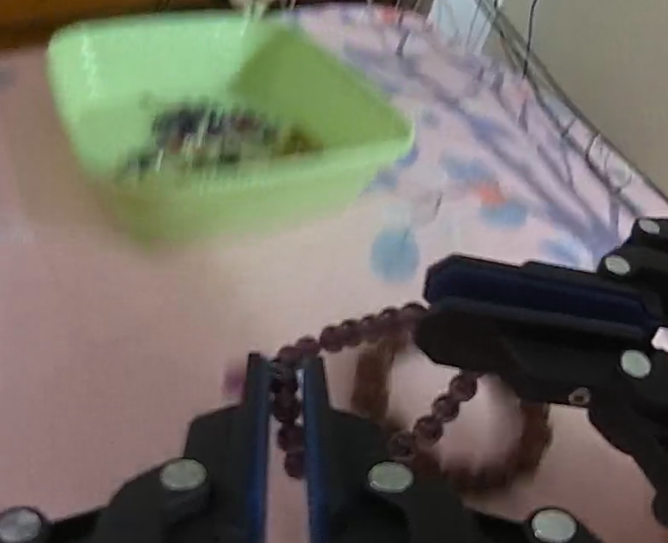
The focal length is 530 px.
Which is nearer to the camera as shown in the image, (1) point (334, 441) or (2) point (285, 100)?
(1) point (334, 441)

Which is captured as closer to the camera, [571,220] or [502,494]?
[502,494]

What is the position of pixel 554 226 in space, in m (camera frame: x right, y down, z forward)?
(0.155, -0.030, 0.346)

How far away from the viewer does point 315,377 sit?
114 millimetres

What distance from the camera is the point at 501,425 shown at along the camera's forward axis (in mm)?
227

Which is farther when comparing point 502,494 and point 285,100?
point 285,100

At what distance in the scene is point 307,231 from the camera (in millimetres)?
276

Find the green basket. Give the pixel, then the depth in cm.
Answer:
[341, 188], 26.8 cm

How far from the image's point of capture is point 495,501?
19.9 cm

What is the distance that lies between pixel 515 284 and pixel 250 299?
144 millimetres

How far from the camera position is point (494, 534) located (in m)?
0.072

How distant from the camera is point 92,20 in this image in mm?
377

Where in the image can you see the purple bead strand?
(359,331)

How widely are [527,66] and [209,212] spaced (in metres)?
0.560

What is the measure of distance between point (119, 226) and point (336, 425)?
186 mm

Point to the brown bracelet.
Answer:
(372, 395)

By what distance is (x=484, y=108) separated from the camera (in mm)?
450

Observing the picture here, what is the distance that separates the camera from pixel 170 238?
0.233m

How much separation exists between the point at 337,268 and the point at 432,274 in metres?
0.145

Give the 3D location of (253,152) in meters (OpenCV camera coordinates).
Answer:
(-0.047, -0.070, 0.303)
